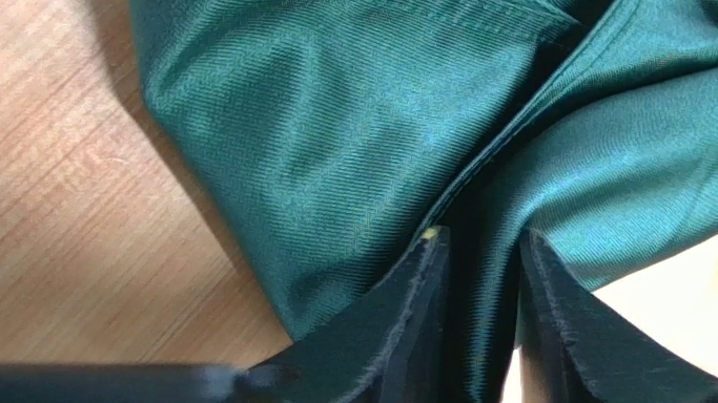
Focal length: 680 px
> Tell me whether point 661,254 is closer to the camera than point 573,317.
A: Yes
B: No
B: No
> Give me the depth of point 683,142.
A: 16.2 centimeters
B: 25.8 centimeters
A: 16.2 centimeters
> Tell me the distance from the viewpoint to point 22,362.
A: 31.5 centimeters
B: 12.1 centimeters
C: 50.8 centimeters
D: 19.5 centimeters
B: 12.1 centimeters
